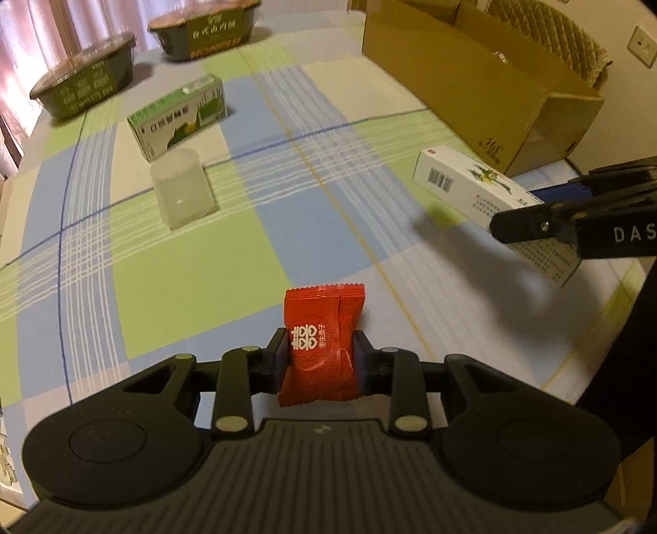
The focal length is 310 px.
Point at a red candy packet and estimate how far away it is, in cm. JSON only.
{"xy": [322, 343], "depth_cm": 14.6}
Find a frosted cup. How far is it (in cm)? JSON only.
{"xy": [182, 187], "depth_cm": 26.3}
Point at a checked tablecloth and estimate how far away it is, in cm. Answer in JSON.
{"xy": [254, 230], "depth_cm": 26.3}
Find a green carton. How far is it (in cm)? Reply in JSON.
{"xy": [178, 117], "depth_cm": 28.8}
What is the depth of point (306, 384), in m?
0.141
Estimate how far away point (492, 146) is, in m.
0.302
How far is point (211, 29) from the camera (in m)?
0.384
